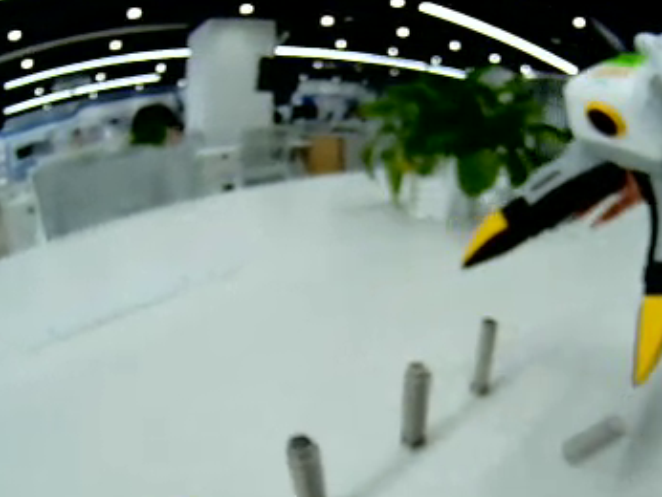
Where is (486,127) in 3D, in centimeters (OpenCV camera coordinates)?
(23.8, -20.4, 60.3)

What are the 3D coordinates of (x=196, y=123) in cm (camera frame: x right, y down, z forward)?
(-172.7, -157.8, 474.1)

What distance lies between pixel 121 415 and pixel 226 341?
123mm

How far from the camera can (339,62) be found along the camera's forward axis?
568.7 centimetres

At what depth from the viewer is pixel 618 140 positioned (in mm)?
189

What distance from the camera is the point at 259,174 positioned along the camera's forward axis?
3.15 metres

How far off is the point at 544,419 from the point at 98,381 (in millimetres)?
362

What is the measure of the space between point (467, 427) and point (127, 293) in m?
0.44

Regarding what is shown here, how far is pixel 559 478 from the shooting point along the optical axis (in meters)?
0.18

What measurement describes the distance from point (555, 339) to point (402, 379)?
15.8 centimetres

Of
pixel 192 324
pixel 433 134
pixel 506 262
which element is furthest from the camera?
pixel 433 134

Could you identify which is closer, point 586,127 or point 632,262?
point 586,127

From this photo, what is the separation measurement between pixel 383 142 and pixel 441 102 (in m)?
0.17

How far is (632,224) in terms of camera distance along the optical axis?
78.0 cm

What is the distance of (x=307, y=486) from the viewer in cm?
16.2

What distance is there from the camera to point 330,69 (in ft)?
18.77

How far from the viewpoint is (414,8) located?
4715 millimetres

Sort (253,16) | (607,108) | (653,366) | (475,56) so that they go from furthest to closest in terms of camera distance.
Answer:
1. (475,56)
2. (253,16)
3. (607,108)
4. (653,366)

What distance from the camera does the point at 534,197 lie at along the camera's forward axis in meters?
0.26

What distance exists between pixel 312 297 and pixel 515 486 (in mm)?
294

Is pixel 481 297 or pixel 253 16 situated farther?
pixel 253 16

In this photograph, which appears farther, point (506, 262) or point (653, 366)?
point (506, 262)

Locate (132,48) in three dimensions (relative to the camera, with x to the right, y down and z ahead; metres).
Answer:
(-3.025, -2.960, 4.933)
